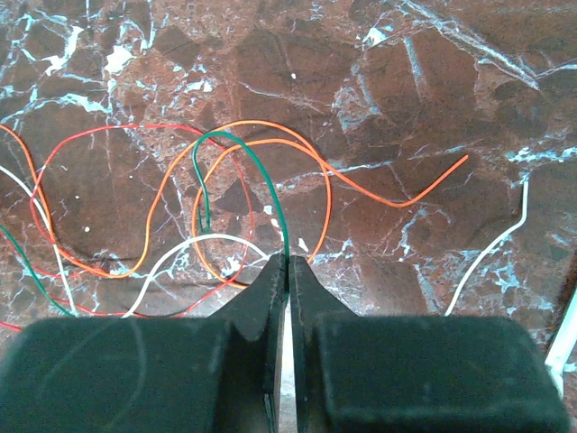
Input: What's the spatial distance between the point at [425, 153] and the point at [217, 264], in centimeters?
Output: approx. 15 cm
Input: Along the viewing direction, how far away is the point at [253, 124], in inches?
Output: approx. 9 in
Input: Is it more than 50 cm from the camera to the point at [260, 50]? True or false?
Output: false
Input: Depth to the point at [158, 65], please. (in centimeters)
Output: approx. 23 cm
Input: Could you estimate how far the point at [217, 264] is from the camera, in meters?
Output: approx. 0.24 m
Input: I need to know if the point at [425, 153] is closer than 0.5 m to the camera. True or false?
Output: true
